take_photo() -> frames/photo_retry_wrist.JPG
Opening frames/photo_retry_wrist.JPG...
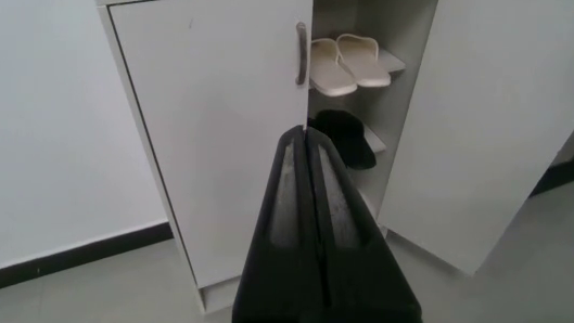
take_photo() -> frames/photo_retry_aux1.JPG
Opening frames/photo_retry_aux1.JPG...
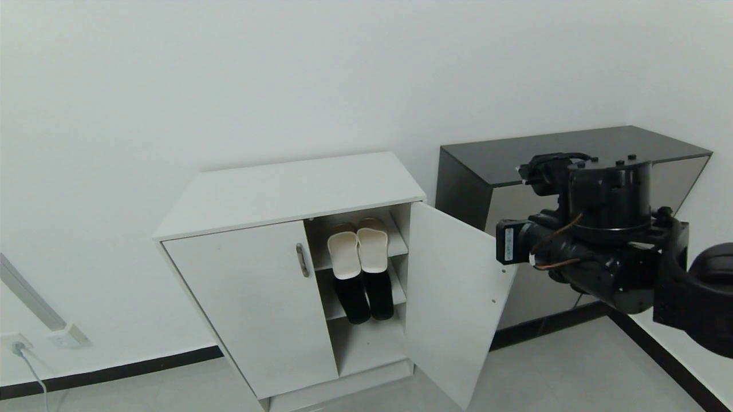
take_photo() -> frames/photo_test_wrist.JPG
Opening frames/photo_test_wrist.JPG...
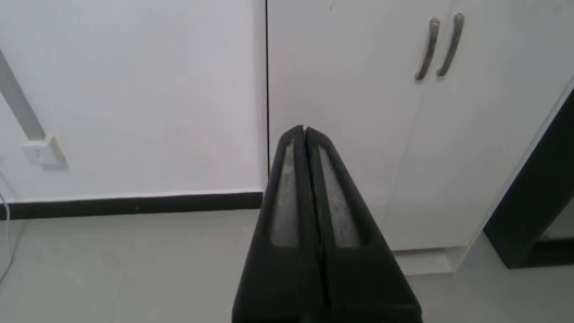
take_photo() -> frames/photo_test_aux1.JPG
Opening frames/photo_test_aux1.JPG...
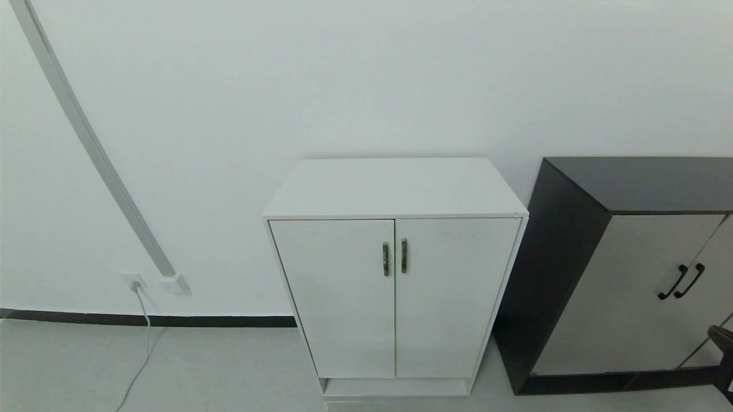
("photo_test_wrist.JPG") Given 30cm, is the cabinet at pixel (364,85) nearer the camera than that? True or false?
False
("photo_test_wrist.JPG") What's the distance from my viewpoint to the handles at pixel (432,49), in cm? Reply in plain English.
The handles at pixel (432,49) lie at roughly 52.2cm from the camera.
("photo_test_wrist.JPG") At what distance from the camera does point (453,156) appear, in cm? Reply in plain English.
As far as I can tell, point (453,156) is 69.8cm from the camera.
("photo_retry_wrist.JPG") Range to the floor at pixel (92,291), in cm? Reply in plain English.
The floor at pixel (92,291) is at a depth of 95.3cm.
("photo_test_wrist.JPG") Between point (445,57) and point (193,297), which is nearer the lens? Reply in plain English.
Between point (193,297) and point (445,57), the lens is nearest to point (445,57).
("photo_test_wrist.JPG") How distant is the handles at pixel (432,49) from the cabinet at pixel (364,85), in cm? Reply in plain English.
As the crow flies, the cabinet at pixel (364,85) to the handles at pixel (432,49) is 10.8cm.
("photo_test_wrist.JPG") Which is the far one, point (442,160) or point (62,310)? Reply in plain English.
Out of point (442,160) and point (62,310), the one further from the camera is point (62,310).
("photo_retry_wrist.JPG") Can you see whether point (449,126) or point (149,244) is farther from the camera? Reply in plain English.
When point (449,126) and point (149,244) are compared by camera distance, the farther is point (149,244).
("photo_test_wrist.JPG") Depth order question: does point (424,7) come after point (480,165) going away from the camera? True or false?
False
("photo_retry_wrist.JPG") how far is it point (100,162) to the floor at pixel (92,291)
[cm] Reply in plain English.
The real-world distance between point (100,162) and the floor at pixel (92,291) is approximately 38.0cm.
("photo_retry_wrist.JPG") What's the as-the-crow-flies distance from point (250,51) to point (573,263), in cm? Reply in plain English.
The segment joining point (250,51) and point (573,263) has a length of 118.2cm.
